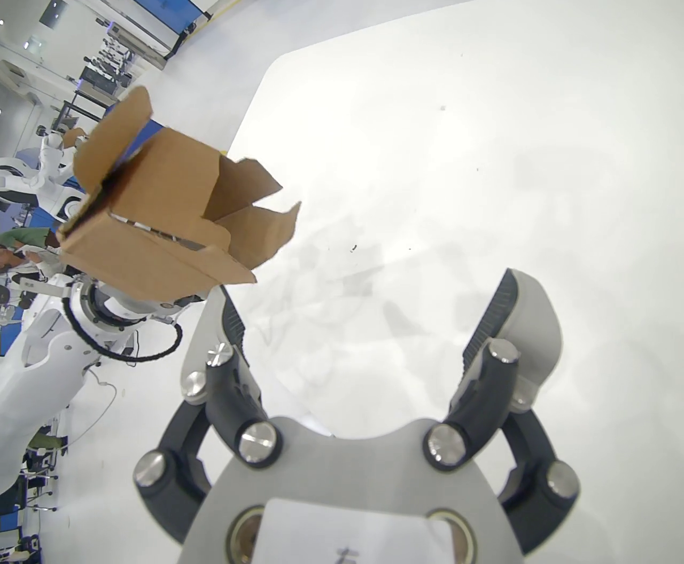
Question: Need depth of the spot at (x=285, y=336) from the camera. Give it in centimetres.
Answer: 36 centimetres

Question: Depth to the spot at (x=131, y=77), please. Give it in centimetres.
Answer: 446 centimetres

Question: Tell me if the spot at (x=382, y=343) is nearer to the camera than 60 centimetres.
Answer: yes

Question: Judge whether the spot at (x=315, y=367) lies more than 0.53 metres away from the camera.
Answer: no

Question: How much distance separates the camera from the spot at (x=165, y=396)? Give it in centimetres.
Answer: 192 centimetres

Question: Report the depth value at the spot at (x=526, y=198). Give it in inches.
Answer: 10 inches

